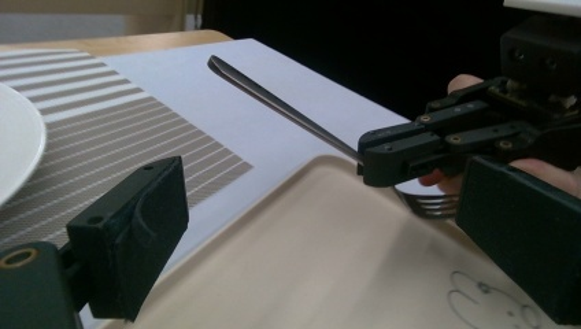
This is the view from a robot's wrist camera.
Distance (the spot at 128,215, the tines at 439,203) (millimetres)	207
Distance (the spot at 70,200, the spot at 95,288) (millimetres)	183
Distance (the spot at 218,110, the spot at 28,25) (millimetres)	2138
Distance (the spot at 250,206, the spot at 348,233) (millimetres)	88
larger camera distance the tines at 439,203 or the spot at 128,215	tines at 439,203
